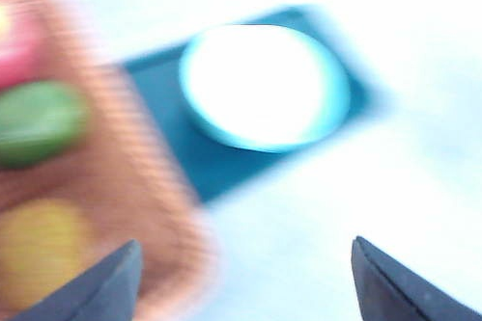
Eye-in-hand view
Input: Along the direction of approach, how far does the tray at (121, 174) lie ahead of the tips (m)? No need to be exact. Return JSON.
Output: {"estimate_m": 0.19}
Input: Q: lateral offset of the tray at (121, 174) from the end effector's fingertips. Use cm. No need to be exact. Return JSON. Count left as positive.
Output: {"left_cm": 10}
